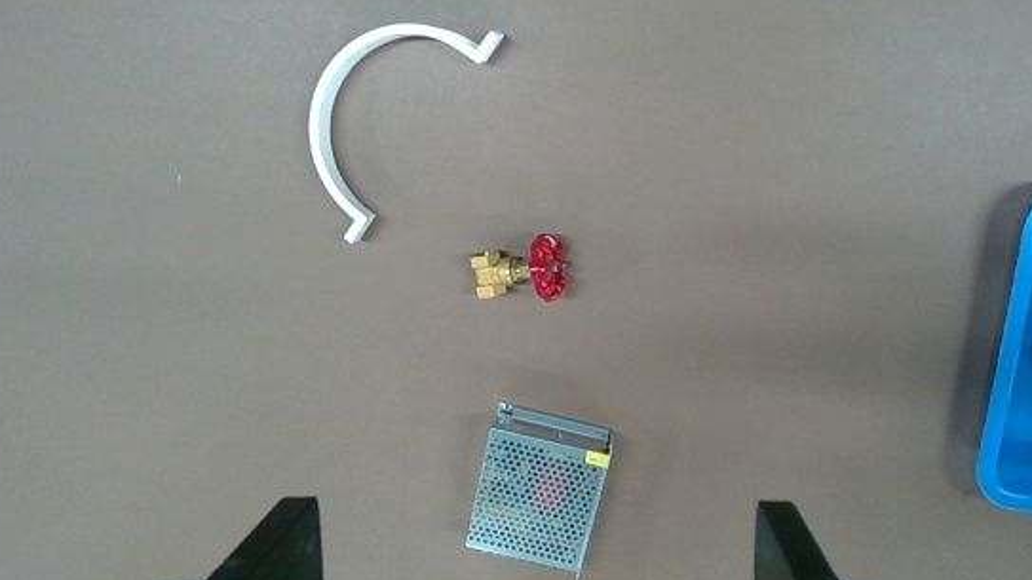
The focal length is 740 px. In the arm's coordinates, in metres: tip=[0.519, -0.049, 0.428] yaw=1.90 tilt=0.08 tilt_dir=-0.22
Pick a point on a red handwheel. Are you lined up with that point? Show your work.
Red handwheel: at (546, 263)
Where the gripper would land: (594, 256)
Gap right in the image ≈ -0.034 m
Gap up in the image ≈ 0.001 m
Image right, in the arm's axes = (cos(yaw), sin(yaw)) = (cos(1.90), sin(1.90)) = (-0.323, 0.946)
Image up, in the arm's axes = (-sin(yaw), cos(yaw)) = (-0.946, -0.323)
Move = gap right * image right + gap up * image up = -0.034 * (-0.323, 0.946) + 0.001 * (-0.946, -0.323) = (0.010, -0.032) m
Goal = tip + move = (0.519, -0.049) + (0.010, -0.032) = (0.529, -0.081) m
Distance to move = sqrt(0.010^2 + (-0.032)^2) = 0.034 m
Lined up (within 0.02 m)? 0.034 >= 0.02, so no
